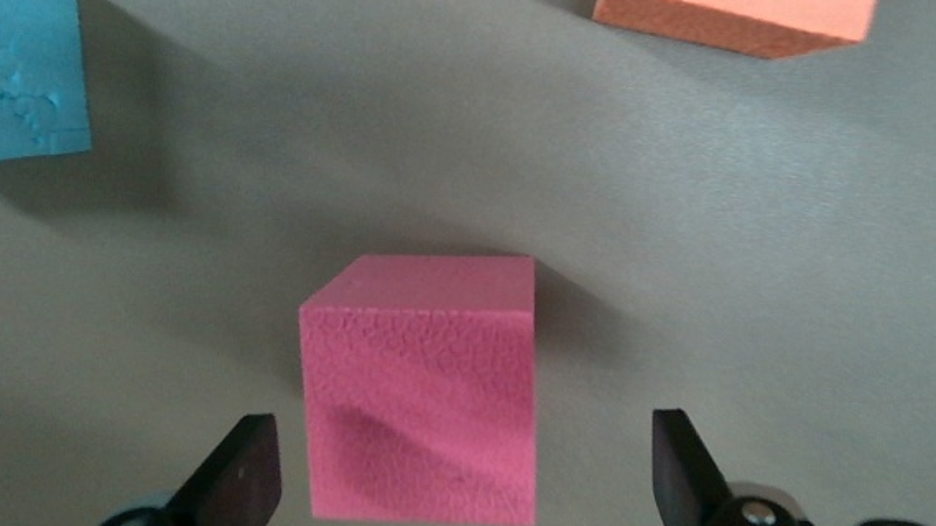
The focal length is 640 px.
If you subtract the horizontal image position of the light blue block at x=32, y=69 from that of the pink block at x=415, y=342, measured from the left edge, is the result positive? yes
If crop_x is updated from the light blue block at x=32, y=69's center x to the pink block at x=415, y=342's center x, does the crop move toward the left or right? right
